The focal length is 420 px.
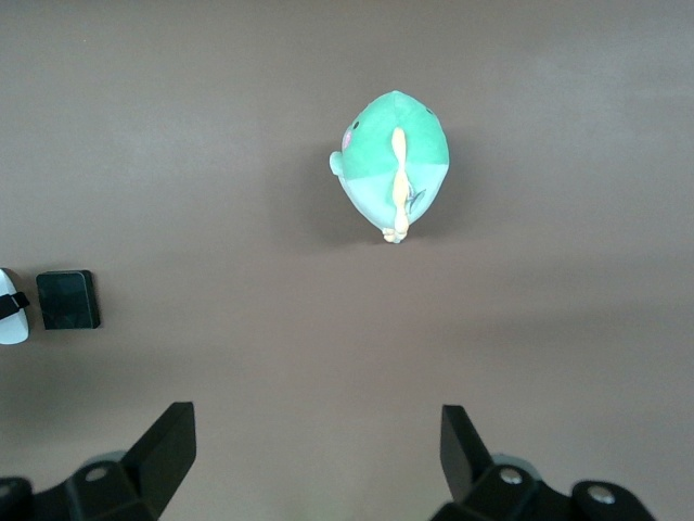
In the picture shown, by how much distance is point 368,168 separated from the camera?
38.2 cm

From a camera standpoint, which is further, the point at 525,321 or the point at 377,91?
the point at 525,321

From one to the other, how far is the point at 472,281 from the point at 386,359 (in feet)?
0.531

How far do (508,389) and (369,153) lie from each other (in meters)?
0.409

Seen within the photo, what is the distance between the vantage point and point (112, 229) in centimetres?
57.9

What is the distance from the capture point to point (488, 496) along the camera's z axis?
98 millimetres

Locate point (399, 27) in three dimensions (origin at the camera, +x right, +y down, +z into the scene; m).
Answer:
(0.062, -0.292, 0.519)

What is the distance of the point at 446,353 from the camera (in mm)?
590

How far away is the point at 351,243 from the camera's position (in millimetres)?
569

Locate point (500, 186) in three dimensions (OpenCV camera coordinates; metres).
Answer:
(0.197, -0.099, 0.547)

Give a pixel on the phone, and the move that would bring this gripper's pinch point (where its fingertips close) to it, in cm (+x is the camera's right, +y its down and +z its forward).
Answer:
[67, 299], offset (-38.6, -0.8, 42.1)

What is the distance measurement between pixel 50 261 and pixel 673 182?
0.852 metres

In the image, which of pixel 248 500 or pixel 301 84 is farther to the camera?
pixel 248 500

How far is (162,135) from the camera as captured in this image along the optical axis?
0.553m

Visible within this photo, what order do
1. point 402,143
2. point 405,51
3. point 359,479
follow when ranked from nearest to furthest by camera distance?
point 402,143
point 405,51
point 359,479

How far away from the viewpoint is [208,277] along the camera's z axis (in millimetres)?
585

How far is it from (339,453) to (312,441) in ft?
0.146

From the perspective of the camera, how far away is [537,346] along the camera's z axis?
58.3 cm
